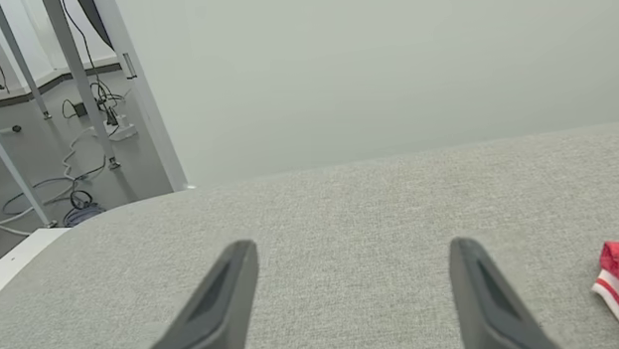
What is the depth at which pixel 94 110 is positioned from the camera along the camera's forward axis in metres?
1.610

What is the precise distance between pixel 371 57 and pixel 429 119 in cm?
12.2

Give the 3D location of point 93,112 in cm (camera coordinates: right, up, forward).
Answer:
(-69.2, 19.6, 161.2)

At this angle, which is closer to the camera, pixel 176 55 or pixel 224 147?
pixel 176 55

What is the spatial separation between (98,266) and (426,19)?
0.481m

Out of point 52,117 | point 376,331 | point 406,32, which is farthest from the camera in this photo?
point 52,117

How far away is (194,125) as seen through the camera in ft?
2.440

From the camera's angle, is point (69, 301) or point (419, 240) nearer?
point (419, 240)

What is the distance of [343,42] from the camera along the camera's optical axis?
2.151 feet

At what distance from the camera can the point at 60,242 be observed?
19.28 inches

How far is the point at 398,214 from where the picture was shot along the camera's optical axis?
0.350 meters

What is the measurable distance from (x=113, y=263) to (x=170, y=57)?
381 millimetres

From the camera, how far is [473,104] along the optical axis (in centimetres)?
67.5

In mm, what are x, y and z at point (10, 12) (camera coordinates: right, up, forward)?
(-1475, 798, 2511)

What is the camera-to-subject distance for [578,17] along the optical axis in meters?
0.604

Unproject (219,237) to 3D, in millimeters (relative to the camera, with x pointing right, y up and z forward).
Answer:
(-71, -50, 385)

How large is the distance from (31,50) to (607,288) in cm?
300.3

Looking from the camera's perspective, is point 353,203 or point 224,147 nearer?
point 353,203

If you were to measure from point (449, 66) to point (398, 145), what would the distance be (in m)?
0.132

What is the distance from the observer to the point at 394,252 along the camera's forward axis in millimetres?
311

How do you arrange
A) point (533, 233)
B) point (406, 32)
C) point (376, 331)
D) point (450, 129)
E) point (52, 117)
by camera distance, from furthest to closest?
1. point (52, 117)
2. point (450, 129)
3. point (406, 32)
4. point (533, 233)
5. point (376, 331)

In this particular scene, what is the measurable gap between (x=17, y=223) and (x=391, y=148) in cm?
123.7

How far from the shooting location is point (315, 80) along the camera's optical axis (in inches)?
27.02
